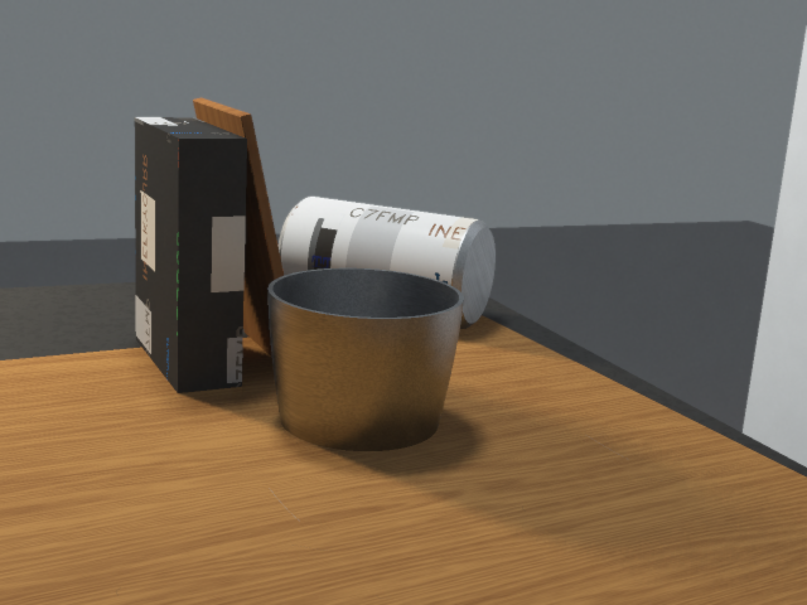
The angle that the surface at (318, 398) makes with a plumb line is 8°.
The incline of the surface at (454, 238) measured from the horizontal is 41°.
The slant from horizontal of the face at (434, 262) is 70°.
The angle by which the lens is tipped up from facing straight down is 75°.
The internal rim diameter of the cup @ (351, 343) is 3 inches.
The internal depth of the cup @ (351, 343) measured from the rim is 2 inches.
